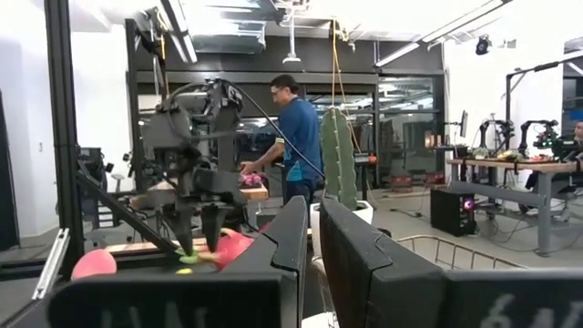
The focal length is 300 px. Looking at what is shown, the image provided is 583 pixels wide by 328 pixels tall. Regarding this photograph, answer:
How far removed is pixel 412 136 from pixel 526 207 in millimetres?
2460

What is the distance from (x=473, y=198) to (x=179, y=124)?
3554 millimetres

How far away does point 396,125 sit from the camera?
206.61 inches

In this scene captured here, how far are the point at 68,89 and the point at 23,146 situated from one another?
3.855 metres

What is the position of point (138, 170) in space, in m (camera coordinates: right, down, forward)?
(-1.069, 0.067, 2.095)

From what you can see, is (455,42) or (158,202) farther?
(455,42)

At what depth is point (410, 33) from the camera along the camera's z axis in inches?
193.11

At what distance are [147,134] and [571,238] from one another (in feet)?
12.229

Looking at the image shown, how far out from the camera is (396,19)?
4.442 metres

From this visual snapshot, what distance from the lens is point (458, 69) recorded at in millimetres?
5152

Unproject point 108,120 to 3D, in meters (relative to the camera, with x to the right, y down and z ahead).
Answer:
(-2.322, -0.522, 3.783)

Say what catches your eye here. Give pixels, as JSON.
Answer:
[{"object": "person", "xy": [296, 145]}]

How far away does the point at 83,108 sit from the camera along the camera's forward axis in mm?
3741

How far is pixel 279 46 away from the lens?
484.3cm

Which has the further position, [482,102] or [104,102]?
[482,102]

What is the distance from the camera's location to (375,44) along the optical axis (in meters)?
5.122

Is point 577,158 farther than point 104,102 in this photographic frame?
No

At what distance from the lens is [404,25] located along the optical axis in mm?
4635
